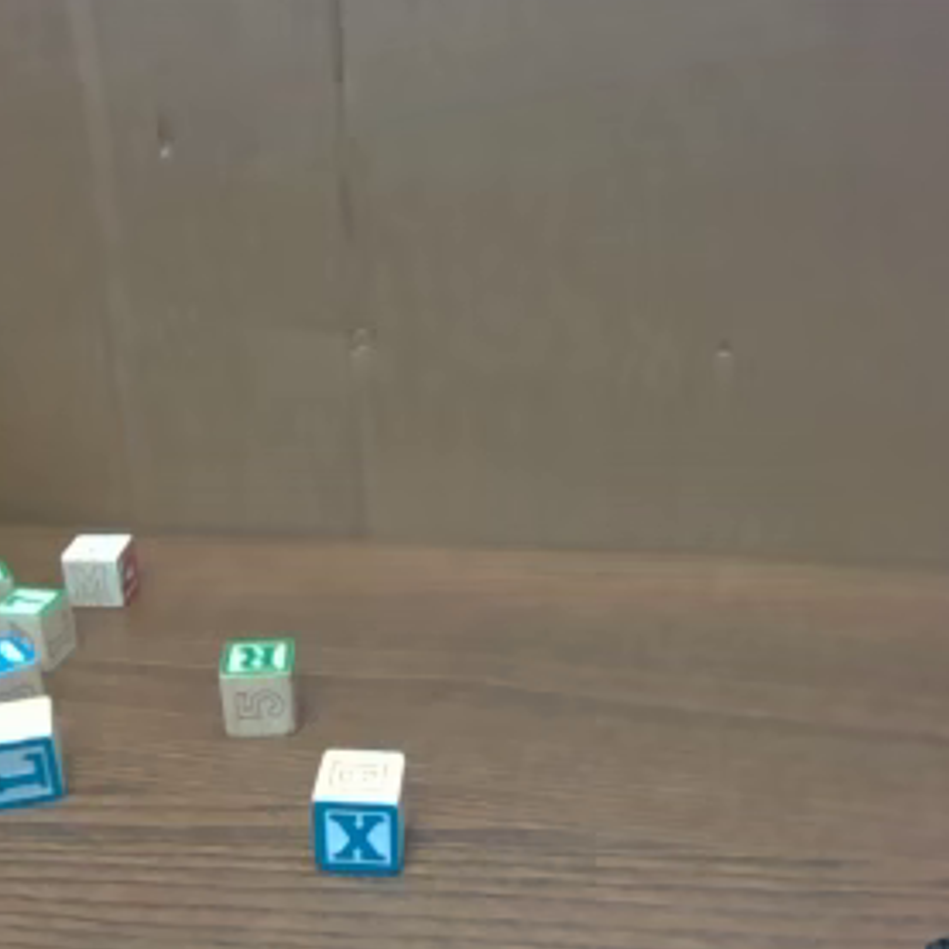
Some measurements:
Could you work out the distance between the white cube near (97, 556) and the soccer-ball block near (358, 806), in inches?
10 inches.
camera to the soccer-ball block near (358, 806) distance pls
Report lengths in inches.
15 inches.
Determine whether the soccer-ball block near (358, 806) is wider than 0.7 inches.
Yes.
